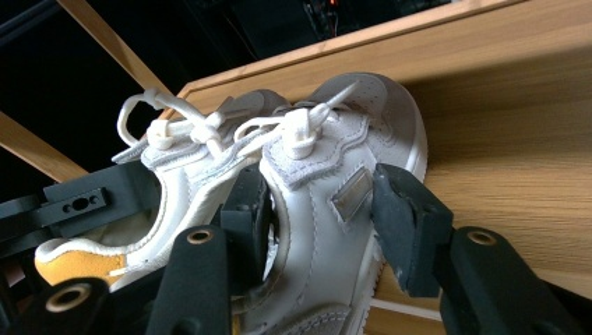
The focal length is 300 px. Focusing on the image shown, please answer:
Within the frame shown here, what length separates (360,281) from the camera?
0.309ft

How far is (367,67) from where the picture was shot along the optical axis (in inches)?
9.01

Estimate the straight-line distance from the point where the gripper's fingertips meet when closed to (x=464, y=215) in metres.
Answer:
0.06

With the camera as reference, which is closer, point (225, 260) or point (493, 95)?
point (225, 260)

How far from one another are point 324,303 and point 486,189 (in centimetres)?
8.4

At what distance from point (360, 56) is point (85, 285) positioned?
9.32 inches

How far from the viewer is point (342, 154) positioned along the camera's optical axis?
0.356 ft

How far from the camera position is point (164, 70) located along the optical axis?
1.39 meters

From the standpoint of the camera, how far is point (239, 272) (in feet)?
0.25

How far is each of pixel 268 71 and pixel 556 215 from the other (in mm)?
262

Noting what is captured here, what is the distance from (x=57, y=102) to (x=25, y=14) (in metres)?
0.21

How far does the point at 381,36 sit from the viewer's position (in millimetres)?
245

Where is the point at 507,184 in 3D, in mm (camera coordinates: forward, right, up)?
(120, 85, -7)

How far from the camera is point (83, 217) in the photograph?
4.14 inches

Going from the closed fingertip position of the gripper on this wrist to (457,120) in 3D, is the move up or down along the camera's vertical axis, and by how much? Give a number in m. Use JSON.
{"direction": "up", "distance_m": 0.033}

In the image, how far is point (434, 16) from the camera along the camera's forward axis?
227 mm

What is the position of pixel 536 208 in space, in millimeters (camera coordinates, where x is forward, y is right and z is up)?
(109, 88, -15)

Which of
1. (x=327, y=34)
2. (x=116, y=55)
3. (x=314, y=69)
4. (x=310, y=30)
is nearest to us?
(x=314, y=69)

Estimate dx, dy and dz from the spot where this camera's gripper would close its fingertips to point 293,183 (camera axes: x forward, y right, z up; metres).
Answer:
(-0.021, -0.009, 0.004)

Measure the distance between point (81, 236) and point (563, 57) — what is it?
23.1 centimetres

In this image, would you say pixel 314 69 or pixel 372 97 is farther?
pixel 314 69

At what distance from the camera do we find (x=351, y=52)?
0.26 m

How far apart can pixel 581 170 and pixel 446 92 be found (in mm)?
79

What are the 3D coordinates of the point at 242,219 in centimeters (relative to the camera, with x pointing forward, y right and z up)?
(7.4, -1.3, -1.3)

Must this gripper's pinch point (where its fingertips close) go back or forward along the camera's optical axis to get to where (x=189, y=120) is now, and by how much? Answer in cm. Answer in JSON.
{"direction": "forward", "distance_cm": 3.4}

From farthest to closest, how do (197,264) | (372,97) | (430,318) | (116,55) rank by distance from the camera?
(116,55) → (372,97) → (430,318) → (197,264)

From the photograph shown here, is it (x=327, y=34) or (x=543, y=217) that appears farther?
(x=327, y=34)
